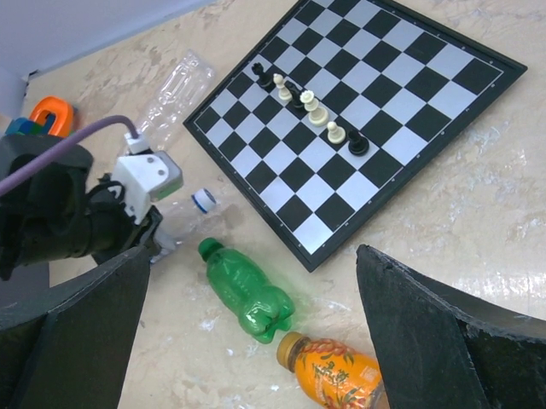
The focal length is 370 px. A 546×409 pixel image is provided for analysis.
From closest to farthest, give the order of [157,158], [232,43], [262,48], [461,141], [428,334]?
[428,334] < [157,158] < [461,141] < [262,48] < [232,43]

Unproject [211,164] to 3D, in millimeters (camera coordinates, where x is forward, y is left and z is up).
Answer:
(554, 94, 61)

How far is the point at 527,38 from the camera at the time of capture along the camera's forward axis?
426mm

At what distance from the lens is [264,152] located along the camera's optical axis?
49.6 cm

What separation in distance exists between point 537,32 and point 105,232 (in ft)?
1.698

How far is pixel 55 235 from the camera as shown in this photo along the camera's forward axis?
0.327 meters

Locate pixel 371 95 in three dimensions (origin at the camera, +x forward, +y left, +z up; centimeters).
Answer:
(45.8, -11.9, 13.2)

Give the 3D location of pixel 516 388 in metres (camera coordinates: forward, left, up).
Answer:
(0.062, -0.040, -0.030)

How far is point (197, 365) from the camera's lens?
467 millimetres

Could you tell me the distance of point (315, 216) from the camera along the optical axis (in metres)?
0.441

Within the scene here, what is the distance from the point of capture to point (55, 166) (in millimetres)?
289

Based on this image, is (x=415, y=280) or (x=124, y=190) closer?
(x=415, y=280)

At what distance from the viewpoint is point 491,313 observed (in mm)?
83

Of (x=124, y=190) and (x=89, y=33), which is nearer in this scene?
(x=124, y=190)

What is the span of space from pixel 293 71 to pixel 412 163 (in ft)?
0.706

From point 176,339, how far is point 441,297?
46.3 cm

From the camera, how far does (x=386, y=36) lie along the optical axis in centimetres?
47.6

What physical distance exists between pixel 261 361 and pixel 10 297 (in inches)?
16.31

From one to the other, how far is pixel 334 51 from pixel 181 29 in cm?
33.2

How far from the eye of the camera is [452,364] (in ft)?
0.262

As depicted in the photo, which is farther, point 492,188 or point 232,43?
point 232,43

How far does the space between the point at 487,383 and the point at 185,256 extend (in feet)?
1.595

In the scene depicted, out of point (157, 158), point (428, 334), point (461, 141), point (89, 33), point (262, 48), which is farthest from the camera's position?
point (89, 33)
